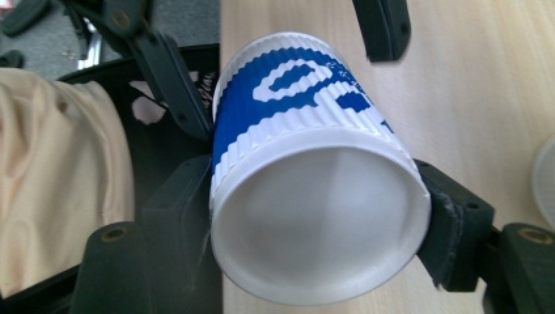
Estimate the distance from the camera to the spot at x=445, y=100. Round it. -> The camera is 7 inches from the spot at x=445, y=100.
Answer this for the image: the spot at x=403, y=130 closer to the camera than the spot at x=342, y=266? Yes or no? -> No.
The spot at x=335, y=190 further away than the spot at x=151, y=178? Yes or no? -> No.
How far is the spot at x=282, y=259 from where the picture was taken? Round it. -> It's 3 inches away.
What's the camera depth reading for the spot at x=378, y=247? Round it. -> Maybe 3 inches.
